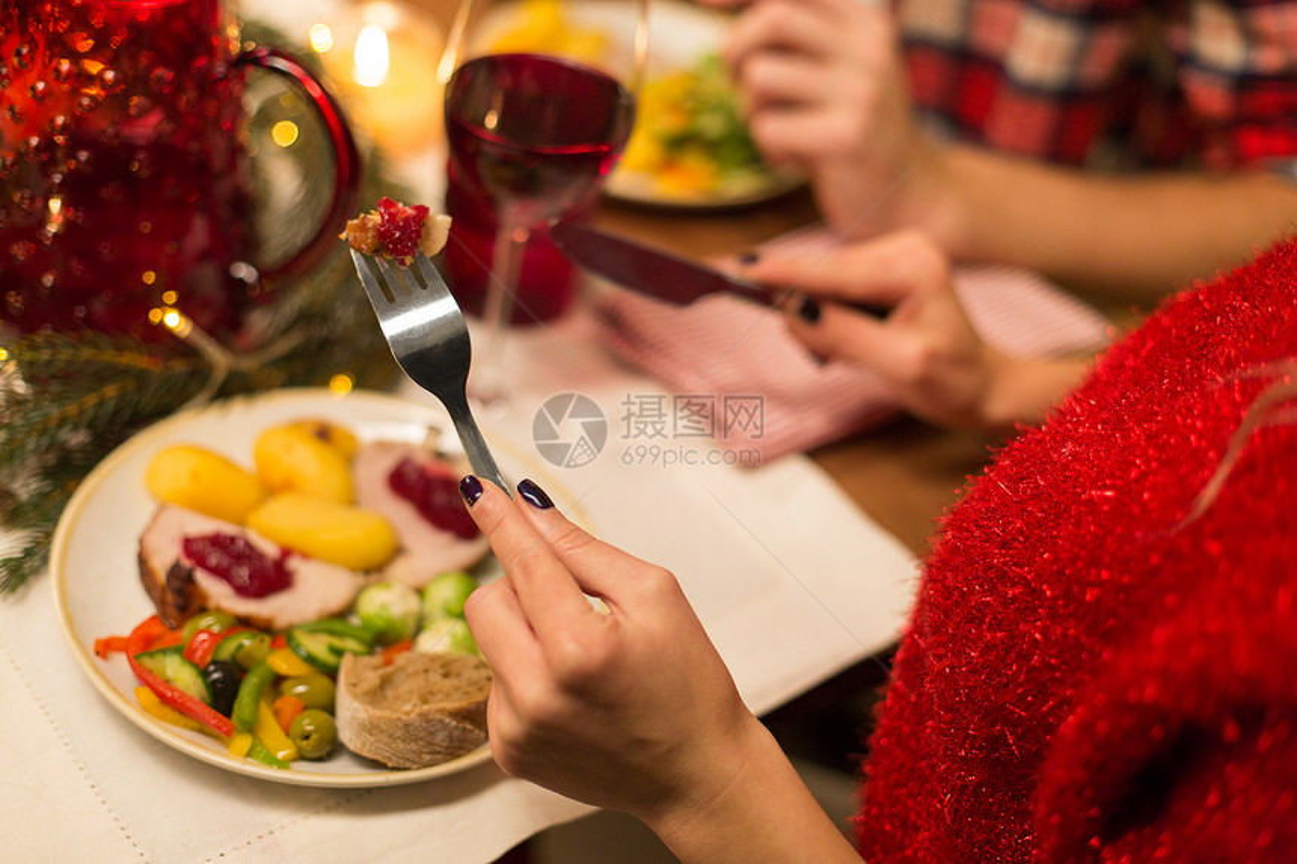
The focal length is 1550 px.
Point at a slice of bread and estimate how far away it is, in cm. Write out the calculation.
Location: (412, 706)
Endpoints: (335, 710), (486, 701)
Apparent size = sqrt((486 - 335)^2 + (710 - 701)^2) = 151 px
Physical size: about 6.7 cm
Distance from the camera = focal length * physical size / apparent size = 1550 * 6.7 / 151 = 68.8 cm
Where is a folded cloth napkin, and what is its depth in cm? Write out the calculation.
Location: (794, 380)
Endpoints: (622, 358), (1106, 321)
Apparent size = sqrt((1106 - 622)^2 + (358 - 321)^2) = 485 px
Physical size: about 30.6 cm
Distance from the camera = focal length * physical size / apparent size = 1550 * 30.6 / 485 = 97.8 cm
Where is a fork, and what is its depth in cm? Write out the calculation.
Location: (427, 343)
Endpoints: (385, 258), (505, 490)
Apparent size = sqrt((505 - 385)^2 + (490 - 258)^2) = 261 px
Physical size: about 11.0 cm
Distance from the camera = focal length * physical size / apparent size = 1550 * 11.0 / 261 = 65.3 cm
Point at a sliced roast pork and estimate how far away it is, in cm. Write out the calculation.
Location: (236, 573)
Endpoints: (139, 552), (352, 599)
Apparent size = sqrt((352 - 139)^2 + (599 - 552)^2) = 218 px
Physical size: about 10.3 cm
Distance from the camera = focal length * physical size / apparent size = 1550 * 10.3 / 218 = 73.2 cm
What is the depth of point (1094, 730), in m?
0.558
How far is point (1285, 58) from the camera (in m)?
1.162
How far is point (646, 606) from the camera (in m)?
0.614
